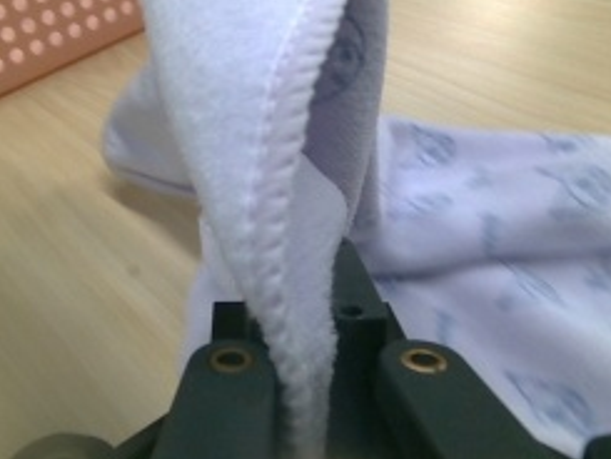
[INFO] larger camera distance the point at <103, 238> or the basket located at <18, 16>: basket located at <18, 16>
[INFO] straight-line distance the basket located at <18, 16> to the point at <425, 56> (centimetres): 26.7
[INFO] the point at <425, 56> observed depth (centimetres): 36.2
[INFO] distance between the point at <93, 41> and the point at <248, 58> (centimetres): 36.3
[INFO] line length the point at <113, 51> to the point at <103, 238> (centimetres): 20.2
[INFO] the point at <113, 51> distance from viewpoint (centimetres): 39.4
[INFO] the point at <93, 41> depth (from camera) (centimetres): 38.5
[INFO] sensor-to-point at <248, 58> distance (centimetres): 7.5
